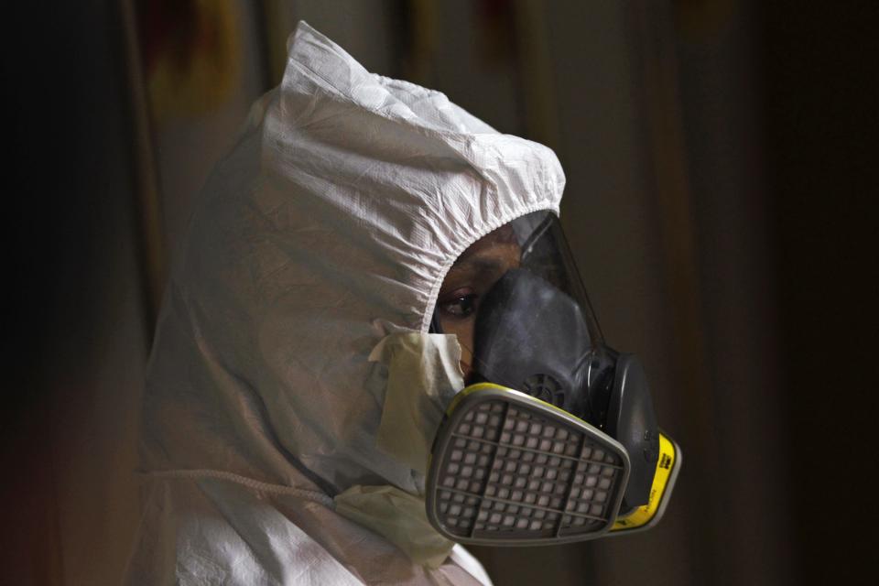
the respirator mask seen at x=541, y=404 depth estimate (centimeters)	92.8
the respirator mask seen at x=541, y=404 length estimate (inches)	9.1
